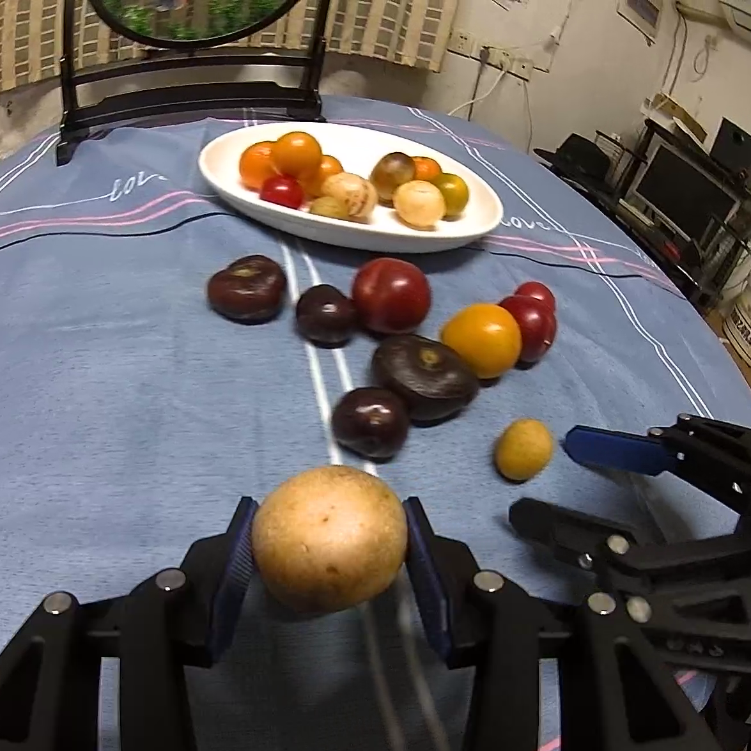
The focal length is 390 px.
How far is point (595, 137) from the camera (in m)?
1.032
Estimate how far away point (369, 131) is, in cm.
35.3
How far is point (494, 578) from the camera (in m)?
0.076
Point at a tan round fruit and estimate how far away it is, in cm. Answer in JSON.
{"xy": [329, 532], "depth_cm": 9.4}
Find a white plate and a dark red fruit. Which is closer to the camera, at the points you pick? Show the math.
White plate: at (358, 148), depth ~ 35.2 cm
Dark red fruit: at (390, 293), depth ~ 18.0 cm
Compare the depths: 18.0 < 35.2
Answer: dark red fruit
